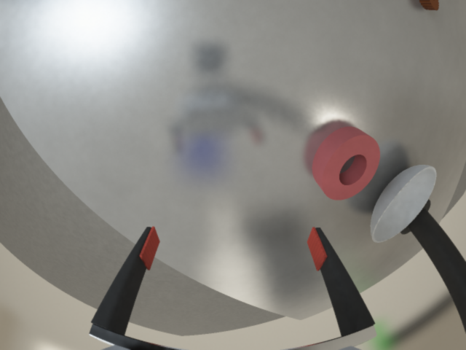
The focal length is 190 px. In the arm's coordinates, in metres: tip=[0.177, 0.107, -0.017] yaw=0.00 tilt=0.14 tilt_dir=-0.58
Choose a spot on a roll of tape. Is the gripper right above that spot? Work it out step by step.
Roll of tape: at (338, 154)
Going straight down, the gripper lands at: (224, 175)
Error right in the picture ≈ 0.088 m
Error up in the picture ≈ 0.026 m
Picture right, in the arm's axes = (cos(yaw), sin(yaw)) = (cos(0.00), sin(0.00)) = (1.000, 0.000)
Picture up, in the arm's axes = (-sin(yaw), cos(yaw)) = (0.000, 1.000)
Move = error right · picture right + error up · picture up = 0.088 · (1.000, 0.000) + 0.026 · (0.000, 1.000) = (0.088, 0.026) m
New position = tip + move = (0.177, 0.107) + (0.088, 0.026) = (0.265, 0.133) m
Distance to move = √(0.088² + 0.026²) = 0.092 m
Lined up (within 0.02 m)? 0.092 ≥ 0.02, so no
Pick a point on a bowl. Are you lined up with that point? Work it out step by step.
Bowl: at (403, 203)
Going straight down, the gripper lands at: (224, 175)
Error right in the picture ≈ 0.275 m
Error up in the picture ≈ -0.067 m
Picture right, in the arm's axes = (cos(yaw), sin(yaw)) = (cos(0.00), sin(0.00)) = (1.000, 0.000)
Picture up, in the arm's axes = (-sin(yaw), cos(yaw)) = (0.000, 1.000)
Move = error right · picture right + error up · picture up = 0.275 · (1.000, 0.000) + (-0.067) · (0.000, 1.000) = (0.275, -0.067) m
New position = tip + move = (0.177, 0.107) + (0.275, -0.067) = (0.452, 0.040) m
Distance to move = √(0.275² + (-0.067)²) = 0.283 m
Lined up (within 0.02 m)? 0.283 ≥ 0.02, so no
